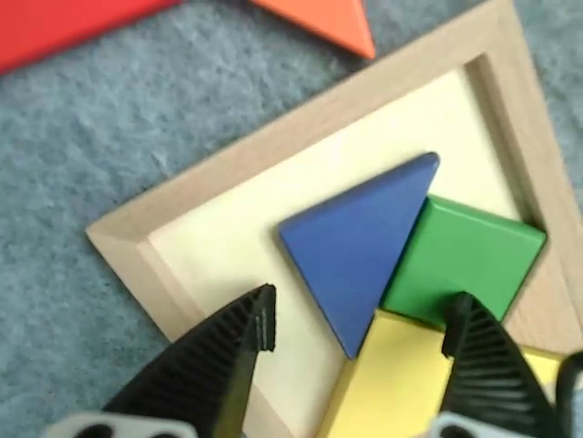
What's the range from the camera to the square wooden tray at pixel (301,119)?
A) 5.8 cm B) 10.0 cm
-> B
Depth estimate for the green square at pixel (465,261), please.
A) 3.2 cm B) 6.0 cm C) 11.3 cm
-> C
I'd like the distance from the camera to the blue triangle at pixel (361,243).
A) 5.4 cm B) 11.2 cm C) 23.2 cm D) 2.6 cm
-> B
